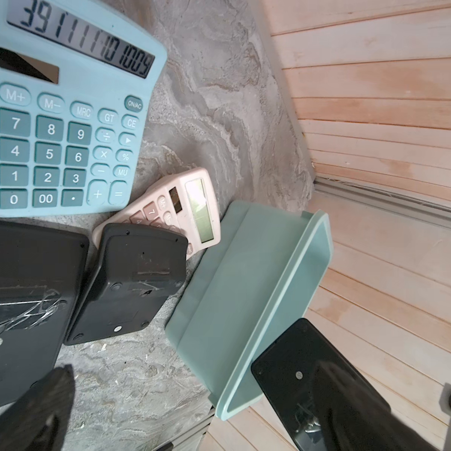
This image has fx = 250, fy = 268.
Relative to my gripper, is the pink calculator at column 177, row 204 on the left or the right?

left

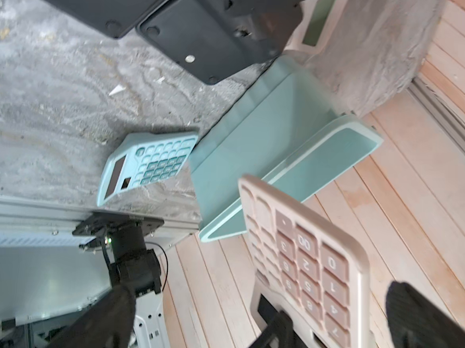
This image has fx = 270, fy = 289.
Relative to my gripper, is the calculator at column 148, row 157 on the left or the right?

left

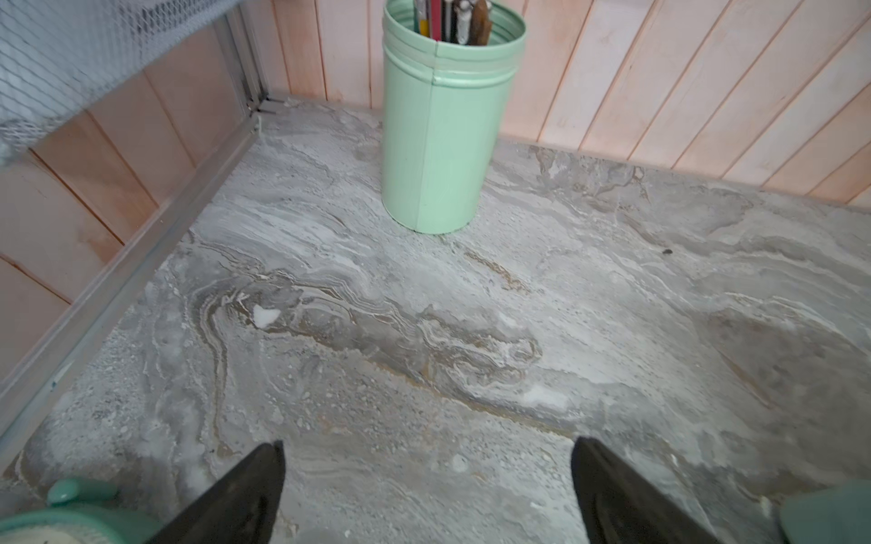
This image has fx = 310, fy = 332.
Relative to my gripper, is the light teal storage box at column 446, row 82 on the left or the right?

right

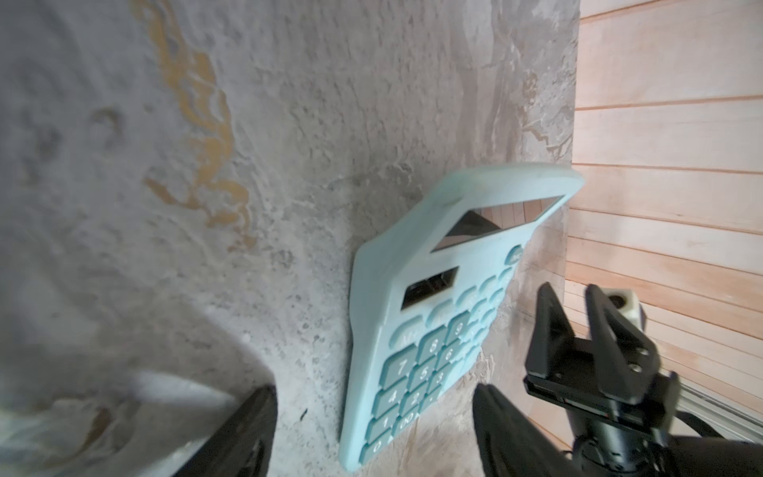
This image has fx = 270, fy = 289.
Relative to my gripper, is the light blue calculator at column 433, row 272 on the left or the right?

right

